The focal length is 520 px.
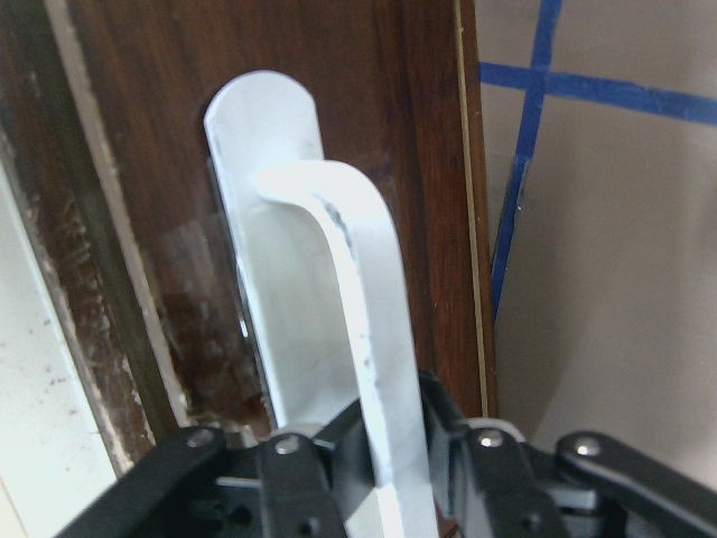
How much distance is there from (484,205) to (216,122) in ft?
0.532

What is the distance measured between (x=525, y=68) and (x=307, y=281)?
152 millimetres

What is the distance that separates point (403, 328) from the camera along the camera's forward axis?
4.98 inches

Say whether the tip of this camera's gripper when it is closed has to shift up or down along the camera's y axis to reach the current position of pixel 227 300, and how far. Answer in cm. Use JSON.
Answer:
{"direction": "up", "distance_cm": 2.8}

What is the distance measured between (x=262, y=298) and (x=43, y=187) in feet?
0.216

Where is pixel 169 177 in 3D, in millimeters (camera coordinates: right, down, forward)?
(-60, -27, 158)

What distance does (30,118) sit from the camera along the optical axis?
5.34 inches

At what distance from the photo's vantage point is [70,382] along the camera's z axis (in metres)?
0.158

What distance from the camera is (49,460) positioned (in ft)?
0.520

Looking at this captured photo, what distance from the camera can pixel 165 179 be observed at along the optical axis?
15.8cm

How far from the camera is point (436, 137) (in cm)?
24.7

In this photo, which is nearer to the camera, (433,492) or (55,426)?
(433,492)

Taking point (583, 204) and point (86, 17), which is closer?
point (86, 17)

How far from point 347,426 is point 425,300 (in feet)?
0.464

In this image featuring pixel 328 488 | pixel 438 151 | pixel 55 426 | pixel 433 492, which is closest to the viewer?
pixel 328 488

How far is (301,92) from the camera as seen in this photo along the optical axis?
17.1 cm

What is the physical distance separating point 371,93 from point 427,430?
0.139 metres

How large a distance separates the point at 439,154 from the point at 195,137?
12.5 centimetres

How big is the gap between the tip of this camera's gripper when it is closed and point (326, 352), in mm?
29

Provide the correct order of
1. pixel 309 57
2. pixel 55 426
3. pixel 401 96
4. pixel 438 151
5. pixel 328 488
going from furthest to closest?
pixel 438 151
pixel 401 96
pixel 309 57
pixel 55 426
pixel 328 488

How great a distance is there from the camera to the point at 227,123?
0.157 metres

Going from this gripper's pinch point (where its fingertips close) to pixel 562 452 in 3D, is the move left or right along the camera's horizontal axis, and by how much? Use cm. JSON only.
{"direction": "right", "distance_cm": 2.8}

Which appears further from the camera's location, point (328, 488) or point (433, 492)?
point (433, 492)

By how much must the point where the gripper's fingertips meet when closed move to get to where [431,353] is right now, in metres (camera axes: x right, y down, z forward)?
(0.022, 0.006, 0.111)

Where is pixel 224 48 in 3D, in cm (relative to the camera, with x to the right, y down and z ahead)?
(-4.5, -6.9, 16.5)

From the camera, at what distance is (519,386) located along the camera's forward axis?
30.7 centimetres

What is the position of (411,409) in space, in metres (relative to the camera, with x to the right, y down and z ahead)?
(0.011, 0.035, 0.129)
